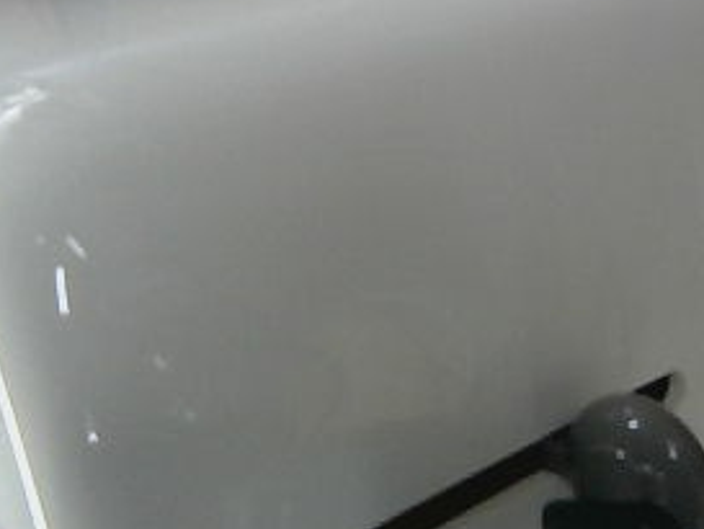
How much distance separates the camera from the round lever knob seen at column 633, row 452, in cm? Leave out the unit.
16.4
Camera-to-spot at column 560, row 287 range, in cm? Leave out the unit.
16.7
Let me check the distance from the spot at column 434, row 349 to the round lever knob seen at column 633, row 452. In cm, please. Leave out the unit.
3.2
